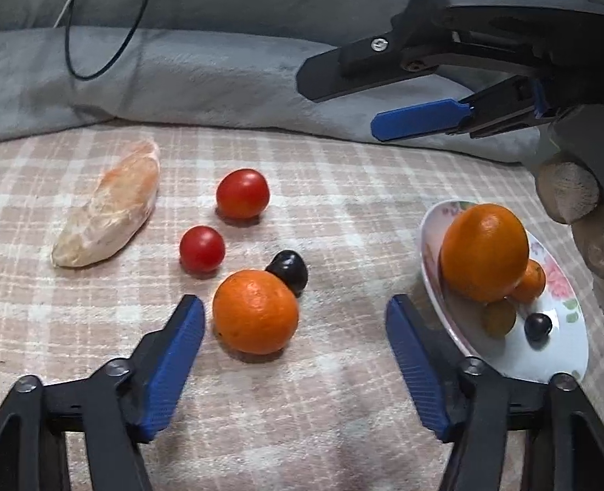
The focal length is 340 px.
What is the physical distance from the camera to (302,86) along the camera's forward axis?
0.387 ft

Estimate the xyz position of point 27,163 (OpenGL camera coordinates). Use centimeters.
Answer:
(-19.4, 5.3, -17.5)

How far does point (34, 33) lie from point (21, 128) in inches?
3.24

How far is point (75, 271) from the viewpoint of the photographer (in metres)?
0.152

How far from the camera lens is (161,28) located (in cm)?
22.4

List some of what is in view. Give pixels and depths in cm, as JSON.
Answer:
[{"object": "floral plate", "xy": [560, 353], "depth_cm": 19.4}, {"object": "small mandarin", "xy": [254, 311], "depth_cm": 14.2}, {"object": "grey blanket roll", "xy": [149, 73], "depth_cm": 20.9}, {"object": "dark cherry", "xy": [289, 270], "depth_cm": 18.0}]

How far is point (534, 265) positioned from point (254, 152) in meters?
0.245

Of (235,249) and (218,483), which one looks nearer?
(218,483)

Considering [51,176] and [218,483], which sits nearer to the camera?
[218,483]

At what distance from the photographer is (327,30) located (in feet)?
0.898

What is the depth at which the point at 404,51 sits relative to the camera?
0.088m

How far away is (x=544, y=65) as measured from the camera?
0.087 metres

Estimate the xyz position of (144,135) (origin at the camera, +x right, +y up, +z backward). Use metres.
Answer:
(-0.122, 0.082, -0.230)

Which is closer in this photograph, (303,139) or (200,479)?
(200,479)

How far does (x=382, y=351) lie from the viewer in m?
0.184

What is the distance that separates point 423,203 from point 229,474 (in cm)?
26.1

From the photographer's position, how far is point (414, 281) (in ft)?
0.748

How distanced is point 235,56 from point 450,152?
288 millimetres
